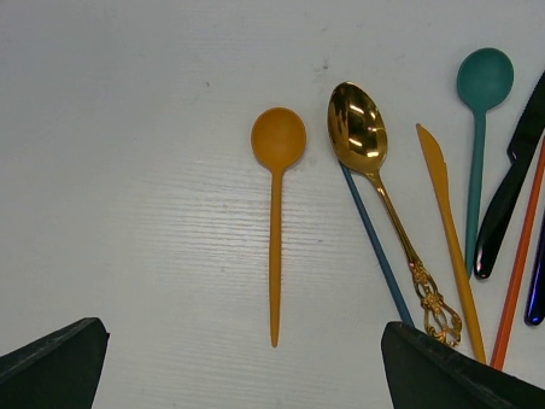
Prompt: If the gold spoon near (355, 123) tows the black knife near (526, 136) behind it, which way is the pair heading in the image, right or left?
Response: left

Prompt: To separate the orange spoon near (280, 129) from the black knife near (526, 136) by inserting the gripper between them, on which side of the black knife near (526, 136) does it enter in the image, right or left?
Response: left

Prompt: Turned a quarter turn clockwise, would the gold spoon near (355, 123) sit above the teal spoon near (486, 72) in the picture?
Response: yes

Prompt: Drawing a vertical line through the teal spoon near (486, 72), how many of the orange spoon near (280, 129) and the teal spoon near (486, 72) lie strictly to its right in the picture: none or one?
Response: none

